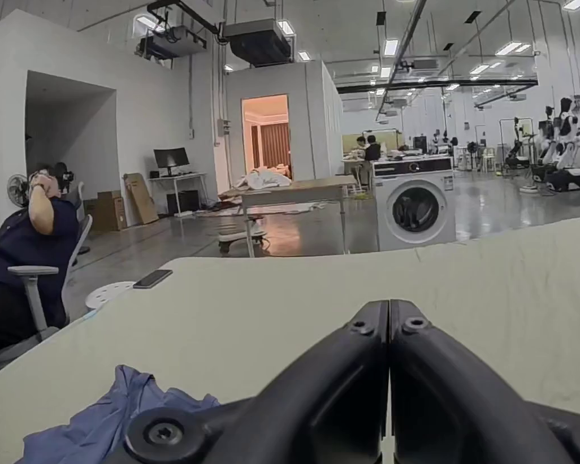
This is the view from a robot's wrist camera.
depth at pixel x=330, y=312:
92 cm
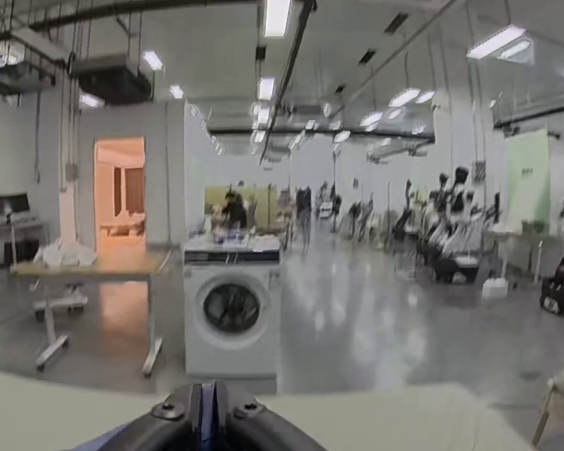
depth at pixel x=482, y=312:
340 cm
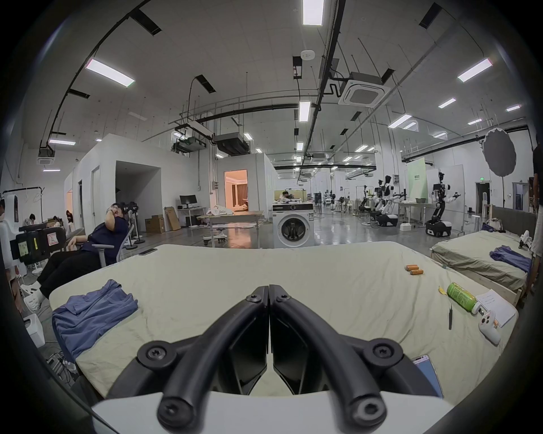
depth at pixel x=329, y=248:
105 cm
